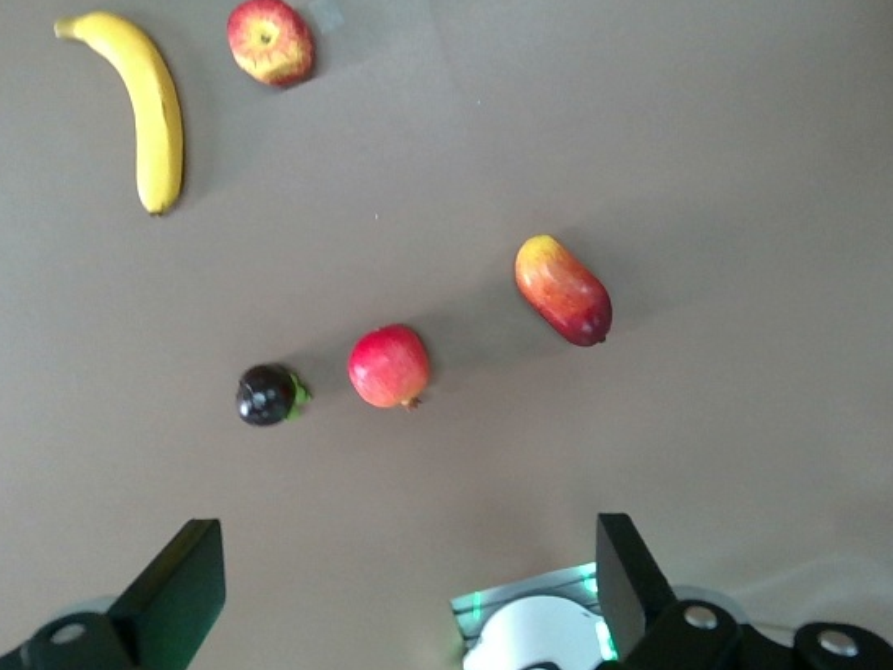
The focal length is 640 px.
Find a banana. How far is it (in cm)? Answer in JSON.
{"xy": [110, 35], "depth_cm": 56.8}
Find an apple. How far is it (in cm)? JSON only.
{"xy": [270, 35], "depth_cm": 53.0}
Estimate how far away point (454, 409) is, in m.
0.678
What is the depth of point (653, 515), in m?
0.708
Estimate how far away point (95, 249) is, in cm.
63.8
